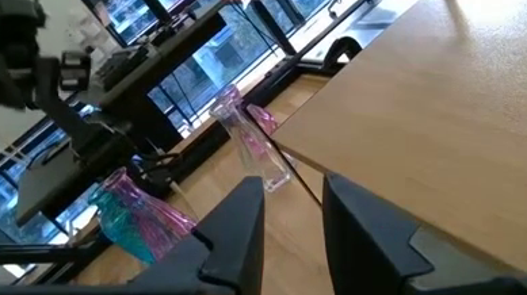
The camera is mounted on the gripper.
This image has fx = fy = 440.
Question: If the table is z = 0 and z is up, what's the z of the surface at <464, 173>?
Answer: ~0.0 cm

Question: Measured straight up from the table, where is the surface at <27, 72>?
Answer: ~15.4 cm

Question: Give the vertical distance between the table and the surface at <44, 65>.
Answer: ~14.7 cm

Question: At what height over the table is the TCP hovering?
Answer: ~8.0 cm

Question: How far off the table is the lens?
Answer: ~13.8 cm

